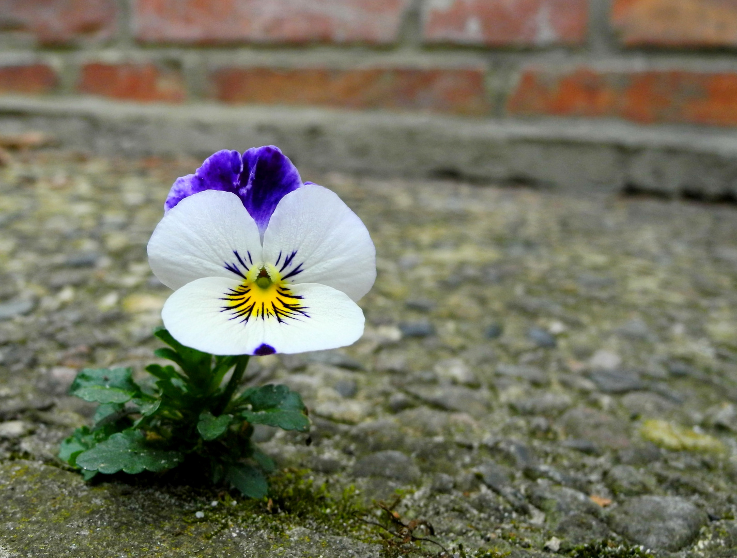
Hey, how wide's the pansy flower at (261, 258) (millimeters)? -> ~34 millimeters
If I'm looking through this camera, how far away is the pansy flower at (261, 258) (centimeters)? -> ~17.2 centimeters
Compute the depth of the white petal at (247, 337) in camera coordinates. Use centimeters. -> ~16.2 centimeters
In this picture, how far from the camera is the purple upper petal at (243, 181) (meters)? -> ~0.173 meters
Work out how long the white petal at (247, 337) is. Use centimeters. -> ~3.0 centimeters
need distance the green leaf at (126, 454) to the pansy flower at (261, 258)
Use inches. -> ~1.5 inches
